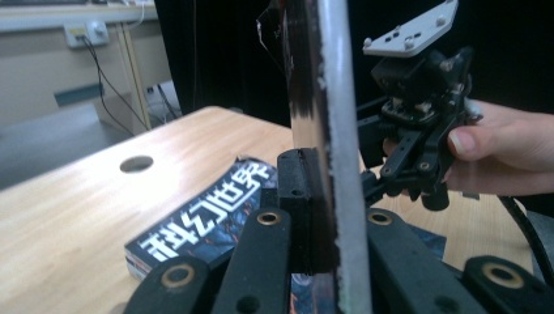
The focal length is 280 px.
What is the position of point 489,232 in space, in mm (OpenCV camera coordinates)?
(252, 89, 335)

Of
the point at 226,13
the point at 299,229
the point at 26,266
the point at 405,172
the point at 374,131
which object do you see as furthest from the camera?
the point at 226,13

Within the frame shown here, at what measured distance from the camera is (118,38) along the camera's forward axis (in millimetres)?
1400

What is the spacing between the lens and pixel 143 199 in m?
0.379

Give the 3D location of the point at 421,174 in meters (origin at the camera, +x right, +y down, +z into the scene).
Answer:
(0.091, 0.011, 0.179)

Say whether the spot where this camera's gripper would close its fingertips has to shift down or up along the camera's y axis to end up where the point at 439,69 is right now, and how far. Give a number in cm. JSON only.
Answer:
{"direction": "up", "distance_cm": 6.7}

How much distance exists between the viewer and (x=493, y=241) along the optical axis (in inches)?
12.69

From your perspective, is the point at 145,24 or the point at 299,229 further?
the point at 145,24

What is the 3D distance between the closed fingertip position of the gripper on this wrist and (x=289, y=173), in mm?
14

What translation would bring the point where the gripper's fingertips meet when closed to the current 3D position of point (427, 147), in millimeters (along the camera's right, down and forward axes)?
(90, -14, 74)

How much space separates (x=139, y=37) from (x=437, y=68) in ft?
5.405

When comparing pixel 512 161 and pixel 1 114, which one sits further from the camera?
pixel 1 114

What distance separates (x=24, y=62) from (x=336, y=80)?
1.560 meters

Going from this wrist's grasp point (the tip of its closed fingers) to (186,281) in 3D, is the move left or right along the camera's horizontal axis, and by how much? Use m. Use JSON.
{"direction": "left", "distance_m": 0.028}

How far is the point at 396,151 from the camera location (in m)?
0.197

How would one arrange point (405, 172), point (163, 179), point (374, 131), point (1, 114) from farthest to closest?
point (1, 114)
point (163, 179)
point (374, 131)
point (405, 172)

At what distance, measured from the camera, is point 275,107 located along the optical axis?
163.0 cm

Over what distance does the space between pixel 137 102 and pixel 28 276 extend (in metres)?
1.501

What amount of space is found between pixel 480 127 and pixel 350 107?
19.0 cm

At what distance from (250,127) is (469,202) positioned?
0.386 metres

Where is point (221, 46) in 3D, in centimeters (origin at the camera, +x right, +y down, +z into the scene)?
(-30.3, -59.2, 151.3)

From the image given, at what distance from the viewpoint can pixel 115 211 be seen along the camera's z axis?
359 millimetres

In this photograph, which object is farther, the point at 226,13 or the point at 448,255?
the point at 226,13

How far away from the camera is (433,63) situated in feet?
0.627

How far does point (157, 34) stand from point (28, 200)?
1.435m

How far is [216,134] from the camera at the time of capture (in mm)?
544

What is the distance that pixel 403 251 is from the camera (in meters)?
0.060
